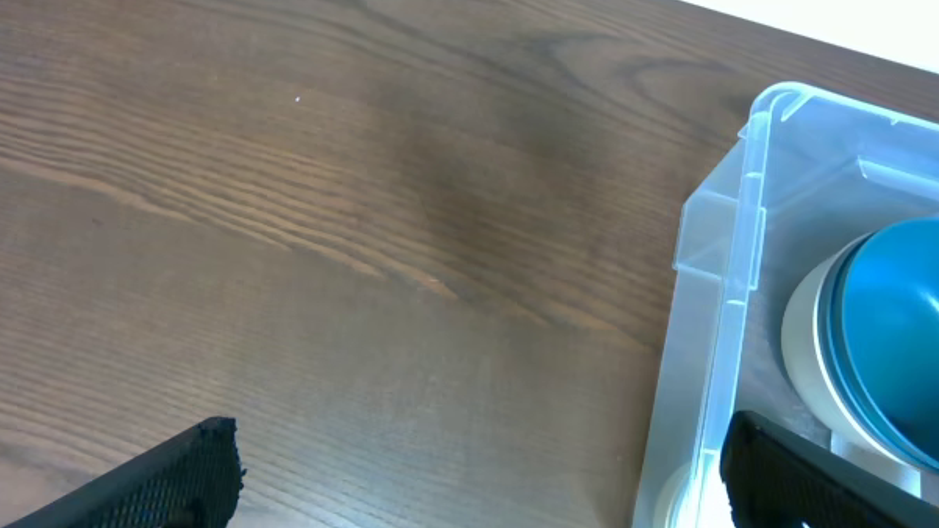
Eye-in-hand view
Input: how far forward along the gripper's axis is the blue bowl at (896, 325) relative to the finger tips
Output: approx. 25 centimetres
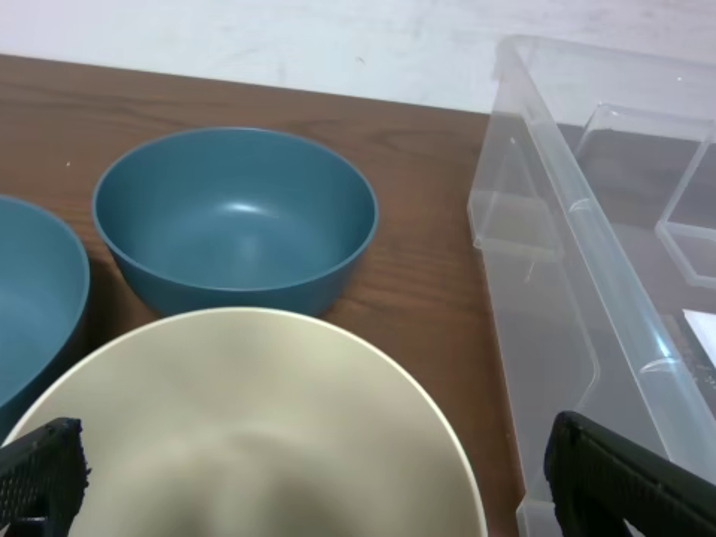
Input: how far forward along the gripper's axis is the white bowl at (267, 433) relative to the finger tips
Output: approx. 10 centimetres
